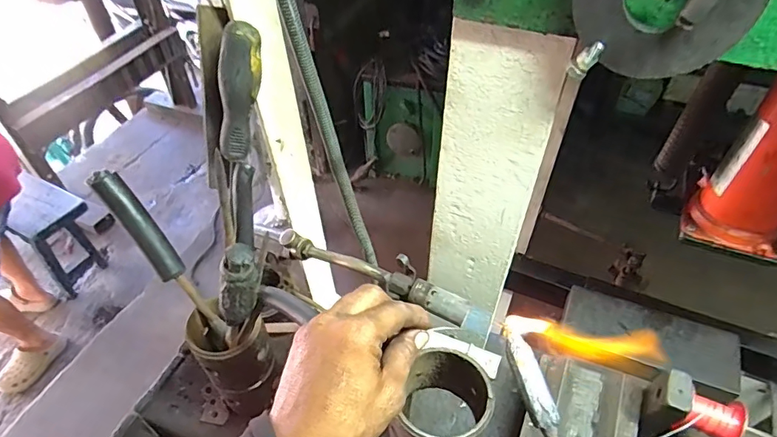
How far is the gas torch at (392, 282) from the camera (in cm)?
45.2
